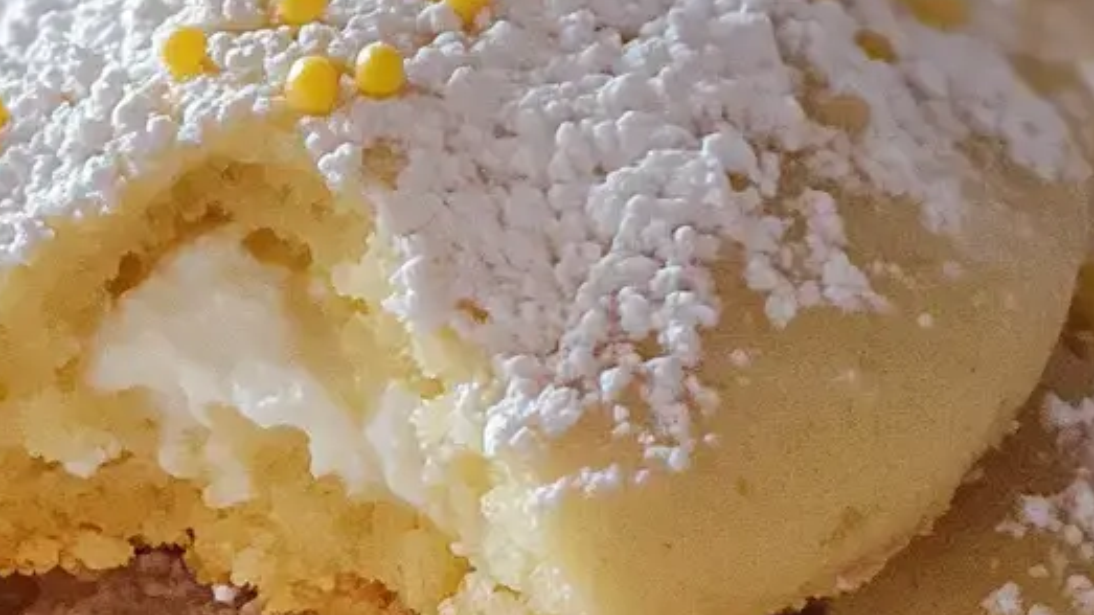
- the frosted cookie located at (385, 220) ↔ the cream filling located at (247, 379) distance: 1 cm
- the cream filling depth: 17 cm
- the frosted cookie located at (385, 220) observed depth: 16 cm
